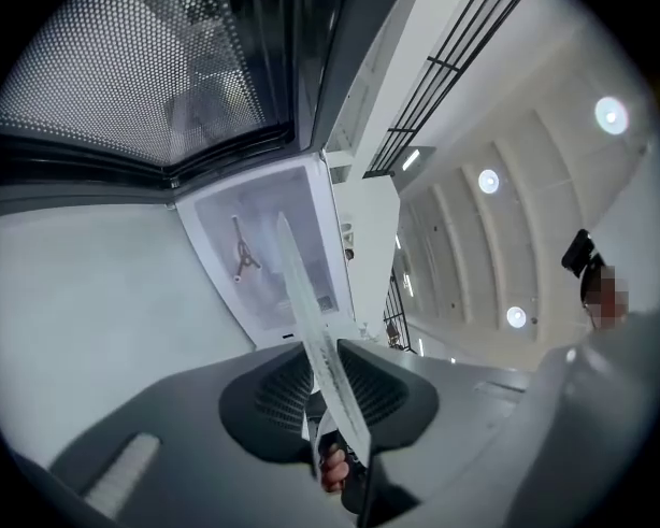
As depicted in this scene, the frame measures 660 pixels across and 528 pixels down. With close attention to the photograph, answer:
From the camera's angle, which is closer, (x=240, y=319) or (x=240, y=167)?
(x=240, y=167)

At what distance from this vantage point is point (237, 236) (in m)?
0.236

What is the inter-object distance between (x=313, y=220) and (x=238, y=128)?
15.6 cm

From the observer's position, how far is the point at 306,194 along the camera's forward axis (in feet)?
0.738

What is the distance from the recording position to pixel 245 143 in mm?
138

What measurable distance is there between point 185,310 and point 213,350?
8.1 centimetres

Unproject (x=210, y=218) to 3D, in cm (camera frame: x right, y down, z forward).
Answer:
(-18.3, -6.9, 21.1)

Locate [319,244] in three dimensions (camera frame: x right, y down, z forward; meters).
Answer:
(-0.017, -0.032, 0.265)

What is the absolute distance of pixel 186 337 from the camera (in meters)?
0.174

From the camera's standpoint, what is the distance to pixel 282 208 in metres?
0.232

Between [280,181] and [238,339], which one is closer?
[280,181]

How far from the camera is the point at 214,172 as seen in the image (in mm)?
153

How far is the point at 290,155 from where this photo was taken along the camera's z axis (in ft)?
0.593

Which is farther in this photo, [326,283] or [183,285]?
[326,283]

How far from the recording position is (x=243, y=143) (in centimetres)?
13.7

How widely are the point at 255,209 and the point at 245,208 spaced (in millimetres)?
15

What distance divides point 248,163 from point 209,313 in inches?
9.87
